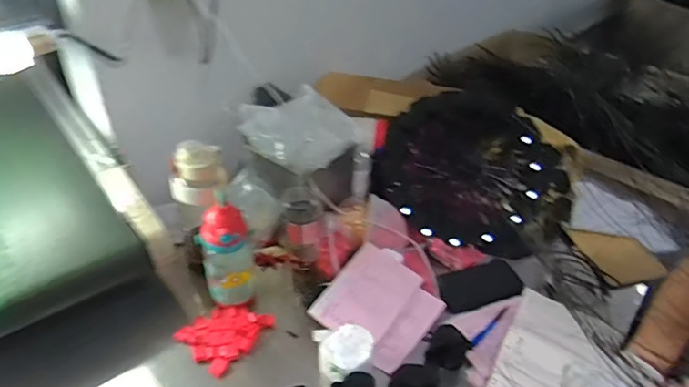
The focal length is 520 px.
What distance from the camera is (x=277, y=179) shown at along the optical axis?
97.0 centimetres

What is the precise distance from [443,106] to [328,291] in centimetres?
49.0

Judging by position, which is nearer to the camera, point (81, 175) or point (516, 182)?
point (81, 175)

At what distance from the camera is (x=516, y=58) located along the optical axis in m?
1.786

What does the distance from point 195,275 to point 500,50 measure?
130.4 centimetres

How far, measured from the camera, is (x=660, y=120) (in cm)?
142.9

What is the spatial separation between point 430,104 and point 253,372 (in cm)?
66.7

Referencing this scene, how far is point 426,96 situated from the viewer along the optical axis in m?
1.170

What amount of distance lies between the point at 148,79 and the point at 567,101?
1283 mm

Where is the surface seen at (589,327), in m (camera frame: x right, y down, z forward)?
(0.434, 0.237, 0.900)

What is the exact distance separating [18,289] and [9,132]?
33.4 centimetres

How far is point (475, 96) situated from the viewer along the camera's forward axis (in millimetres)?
1134

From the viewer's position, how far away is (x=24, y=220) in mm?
851

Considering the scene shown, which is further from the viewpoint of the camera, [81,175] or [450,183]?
[450,183]

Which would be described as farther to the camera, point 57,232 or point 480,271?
point 480,271

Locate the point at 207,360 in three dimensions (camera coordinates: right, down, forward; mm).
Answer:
(-218, 265, 826)

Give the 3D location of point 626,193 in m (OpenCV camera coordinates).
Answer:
(0.693, 0.000, 1.259)

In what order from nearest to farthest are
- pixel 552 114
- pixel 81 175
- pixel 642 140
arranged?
pixel 81 175, pixel 642 140, pixel 552 114

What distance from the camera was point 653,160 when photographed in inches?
59.53

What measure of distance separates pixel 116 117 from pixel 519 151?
2.594 feet

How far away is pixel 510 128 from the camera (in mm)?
1129

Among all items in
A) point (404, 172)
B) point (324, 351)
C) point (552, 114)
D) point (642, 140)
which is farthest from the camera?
point (552, 114)

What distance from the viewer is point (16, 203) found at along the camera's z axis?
0.867 metres
